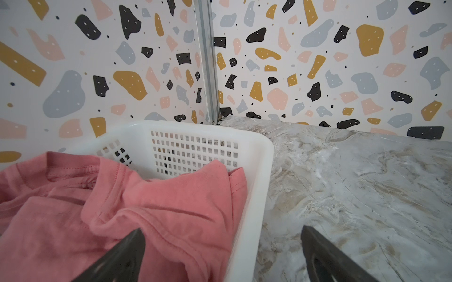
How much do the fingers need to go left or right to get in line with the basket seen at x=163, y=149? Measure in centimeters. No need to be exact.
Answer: 10 centimeters left or so.
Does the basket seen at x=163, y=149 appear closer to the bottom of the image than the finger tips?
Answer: No.
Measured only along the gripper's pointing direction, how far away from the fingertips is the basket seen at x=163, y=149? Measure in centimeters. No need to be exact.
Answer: Roughly 20 centimeters ahead of the tips.
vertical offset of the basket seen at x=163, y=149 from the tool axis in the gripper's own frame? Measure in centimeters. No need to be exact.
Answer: Move 4 centimeters down.
